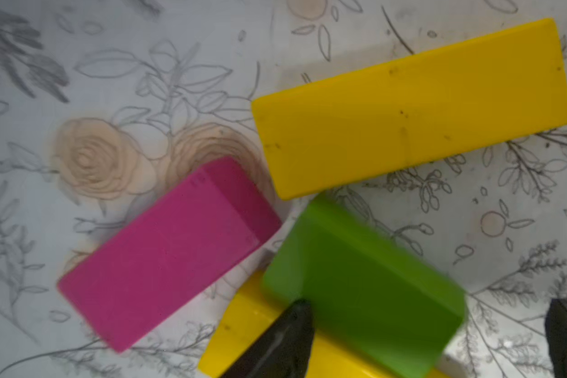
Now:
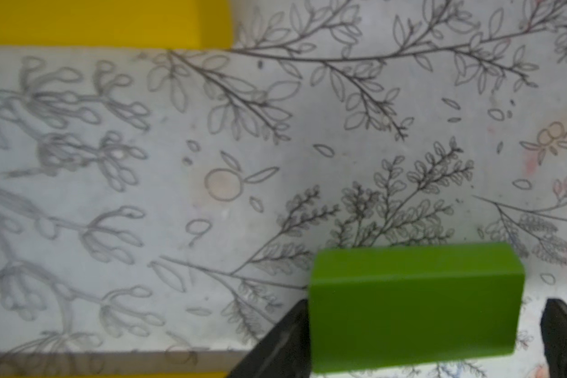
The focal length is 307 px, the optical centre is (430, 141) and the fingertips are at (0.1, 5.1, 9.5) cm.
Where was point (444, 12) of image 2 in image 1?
out of view
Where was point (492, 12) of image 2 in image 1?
out of view
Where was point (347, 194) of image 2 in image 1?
out of view
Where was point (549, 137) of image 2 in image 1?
out of view
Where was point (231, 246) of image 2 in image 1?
[480, 272]
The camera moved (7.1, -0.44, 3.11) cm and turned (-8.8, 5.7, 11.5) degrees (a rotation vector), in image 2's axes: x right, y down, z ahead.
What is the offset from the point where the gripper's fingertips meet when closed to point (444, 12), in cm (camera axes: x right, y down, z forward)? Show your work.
Match in image 1: out of view, so can't triangulate
Depth by eye ≈ 8.2 cm
Right of the camera ≈ 0.4 cm
Down from the camera ≈ -3.2 cm
From the fingertips = (right, down, depth) − fingertips = (0.4, -3.2, 8.2) − (0.1, 5.1, 9.5) = (0.3, -8.3, -1.3) cm
Would the fingertips close on that exact spot? no
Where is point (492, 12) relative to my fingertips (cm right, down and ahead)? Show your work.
Match in image 1: out of view, so can't triangulate
Depth by eye ≈ 8.4 cm
Right of the camera ≈ 1.7 cm
Down from the camera ≈ -3.3 cm
From the fingertips = (right, down, depth) − fingertips = (1.7, -3.3, 8.4) − (0.1, 5.1, 9.5) = (1.6, -8.4, -1.1) cm
Would the fingertips close on that exact spot? no
